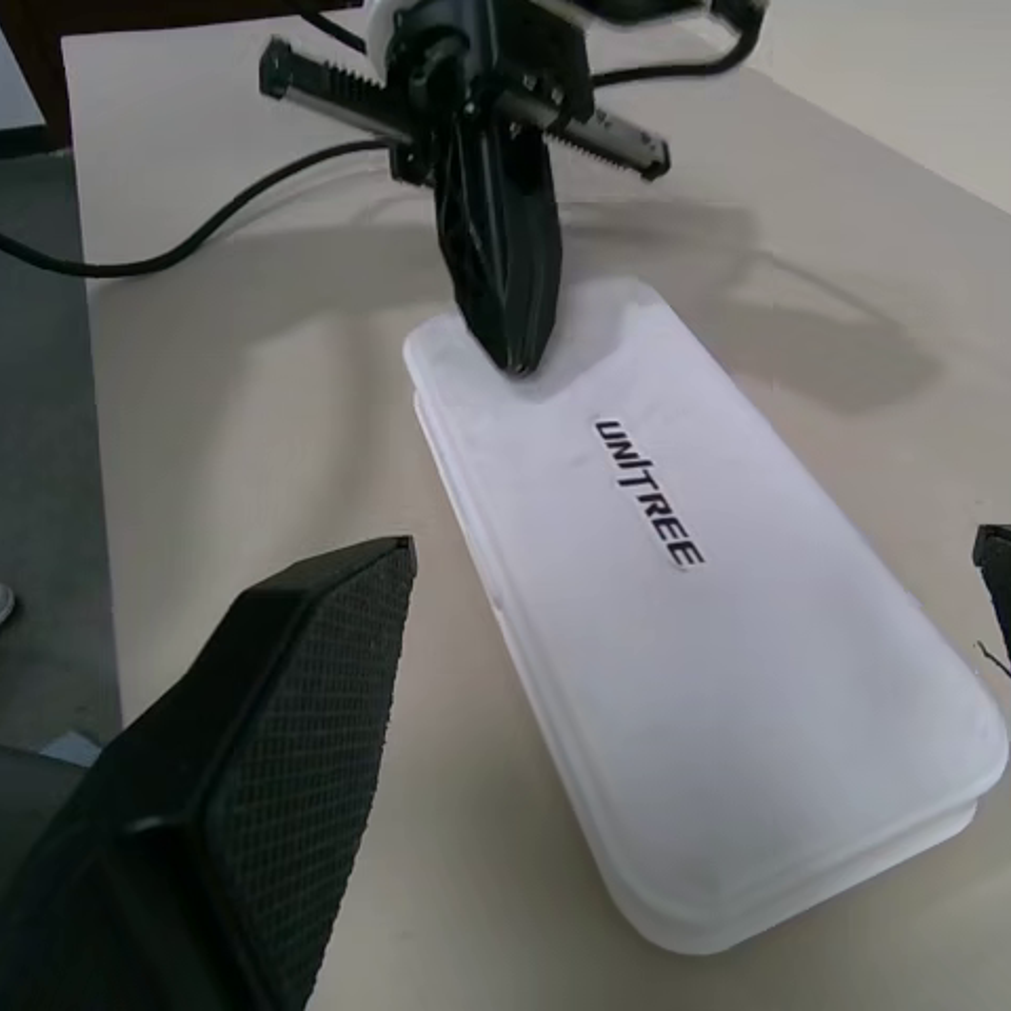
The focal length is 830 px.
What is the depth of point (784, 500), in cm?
21.1
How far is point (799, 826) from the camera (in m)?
0.155
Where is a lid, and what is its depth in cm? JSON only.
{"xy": [767, 731], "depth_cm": 16.7}
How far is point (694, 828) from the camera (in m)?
0.156
